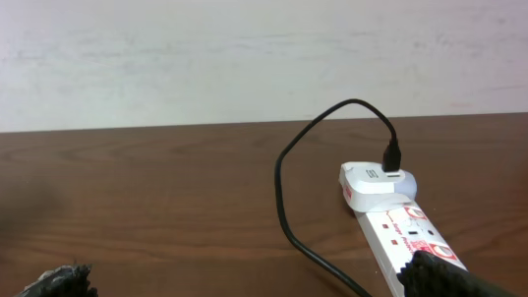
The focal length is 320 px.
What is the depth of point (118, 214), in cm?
39.2
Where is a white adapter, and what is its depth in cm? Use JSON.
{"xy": [400, 231], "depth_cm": 29.5}
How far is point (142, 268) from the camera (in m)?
0.31
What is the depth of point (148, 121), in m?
0.62
